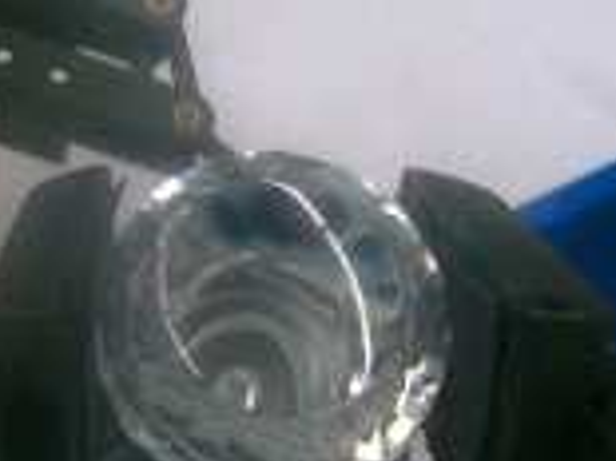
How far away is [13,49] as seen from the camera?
0.459ft

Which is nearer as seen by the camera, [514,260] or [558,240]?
[514,260]

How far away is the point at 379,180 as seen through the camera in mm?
282

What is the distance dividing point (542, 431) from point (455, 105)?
23.3 centimetres

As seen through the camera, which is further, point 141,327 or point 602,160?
point 602,160

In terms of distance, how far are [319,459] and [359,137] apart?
0.221m

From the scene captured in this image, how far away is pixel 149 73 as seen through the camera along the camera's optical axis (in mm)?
155

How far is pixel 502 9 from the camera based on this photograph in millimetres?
338

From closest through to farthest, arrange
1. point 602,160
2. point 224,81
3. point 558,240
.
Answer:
point 558,240 < point 602,160 < point 224,81

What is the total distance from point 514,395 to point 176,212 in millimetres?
37

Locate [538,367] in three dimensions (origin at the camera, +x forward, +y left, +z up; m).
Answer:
(0.079, -0.020, -0.012)

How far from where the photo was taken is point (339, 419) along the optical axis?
0.276ft

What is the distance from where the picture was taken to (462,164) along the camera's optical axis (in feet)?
0.940

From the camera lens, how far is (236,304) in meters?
0.090

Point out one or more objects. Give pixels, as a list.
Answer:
- clear crystal handle [268,323]

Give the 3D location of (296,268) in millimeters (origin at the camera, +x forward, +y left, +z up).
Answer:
(90, 2, -4)

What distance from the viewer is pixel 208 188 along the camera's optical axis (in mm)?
89
